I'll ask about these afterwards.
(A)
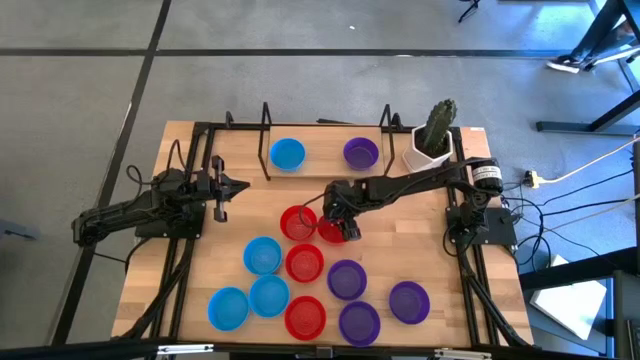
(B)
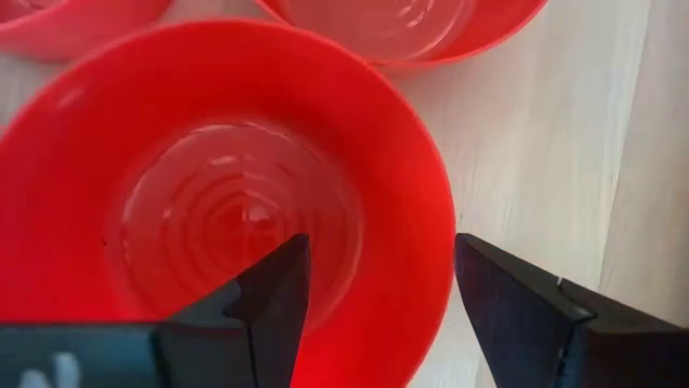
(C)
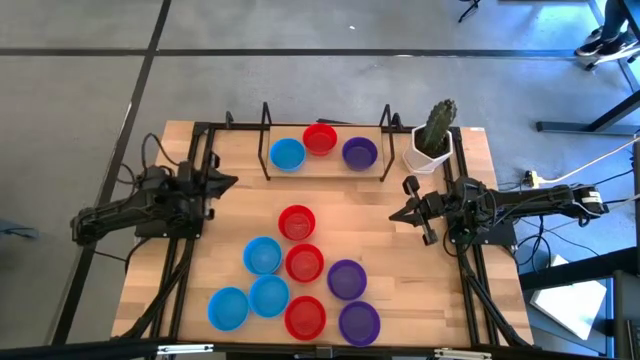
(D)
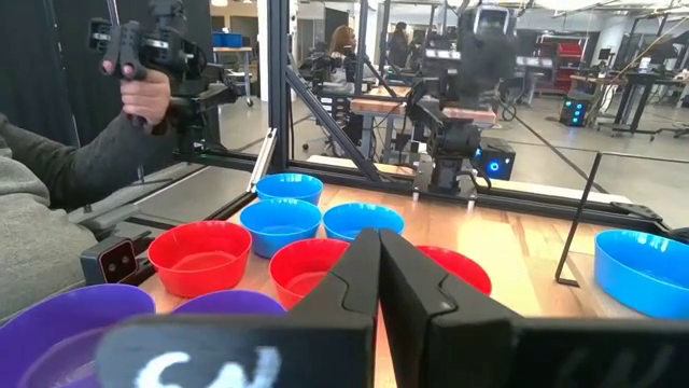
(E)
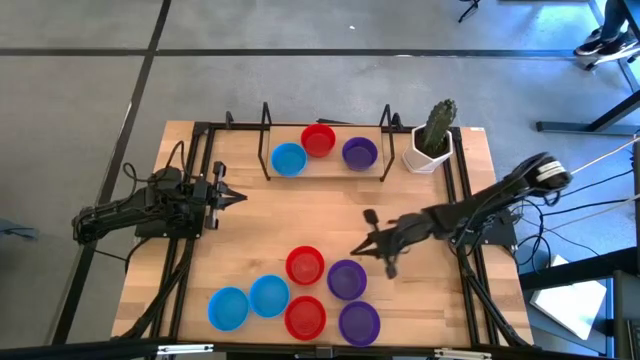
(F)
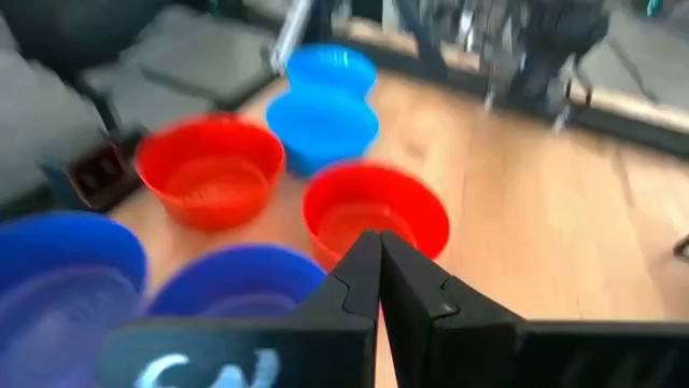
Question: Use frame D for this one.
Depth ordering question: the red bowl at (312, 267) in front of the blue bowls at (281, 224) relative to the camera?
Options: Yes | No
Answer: Yes

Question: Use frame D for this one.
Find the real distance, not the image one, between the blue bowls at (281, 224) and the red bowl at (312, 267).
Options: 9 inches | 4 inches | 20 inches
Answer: 4 inches

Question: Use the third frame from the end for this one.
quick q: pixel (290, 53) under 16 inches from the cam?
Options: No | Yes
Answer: No

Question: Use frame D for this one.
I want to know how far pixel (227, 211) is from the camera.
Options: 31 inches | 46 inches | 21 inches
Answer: 21 inches

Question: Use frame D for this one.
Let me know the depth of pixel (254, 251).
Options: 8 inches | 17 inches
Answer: 17 inches

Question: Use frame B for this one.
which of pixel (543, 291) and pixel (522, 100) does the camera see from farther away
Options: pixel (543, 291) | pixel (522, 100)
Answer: pixel (522, 100)

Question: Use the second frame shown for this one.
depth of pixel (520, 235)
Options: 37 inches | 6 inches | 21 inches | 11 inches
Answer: 6 inches

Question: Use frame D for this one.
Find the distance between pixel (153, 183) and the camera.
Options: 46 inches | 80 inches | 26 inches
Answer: 80 inches

